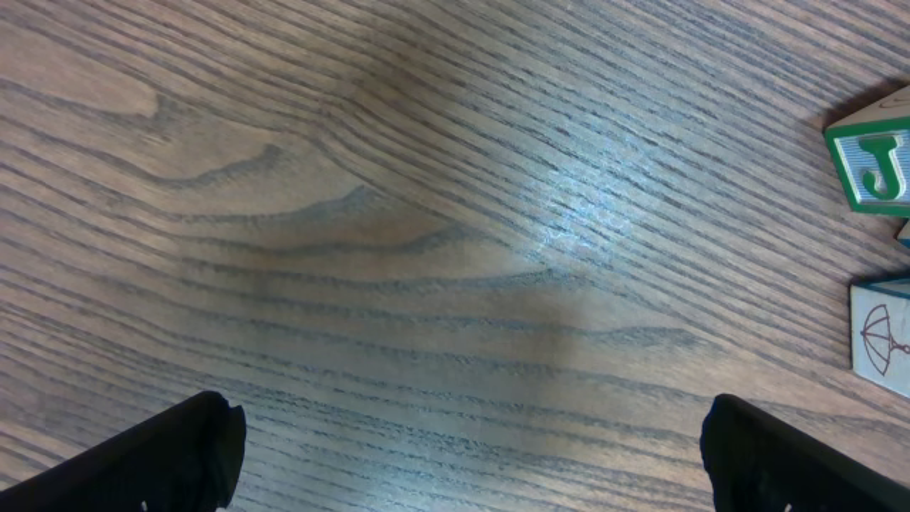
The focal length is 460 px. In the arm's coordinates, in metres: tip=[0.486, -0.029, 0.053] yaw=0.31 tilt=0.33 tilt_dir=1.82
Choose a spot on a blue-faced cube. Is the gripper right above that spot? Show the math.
Blue-faced cube: at (868, 137)
Where the gripper would land: (450, 336)
Offset right in the image: about 0.114 m
Offset up in the image: about 0.064 m
Image right, in the arm's axes = (cos(yaw), sin(yaw)) = (cos(0.31), sin(0.31)) = (0.952, 0.305)
Image up, in the arm's axes = (-sin(yaw), cos(yaw)) = (-0.305, 0.952)
Move = offset right * image right + offset up * image up = 0.114 * (0.952, 0.305) + 0.064 * (-0.305, 0.952) = (0.089, 0.096) m
New position = tip + move = (0.486, -0.029) + (0.089, 0.096) = (0.575, 0.067) m
Distance to move = sqrt(0.089^2 + 0.096^2) = 0.131 m
Lined up (within 0.02 m)? 0.131 >= 0.02, so no
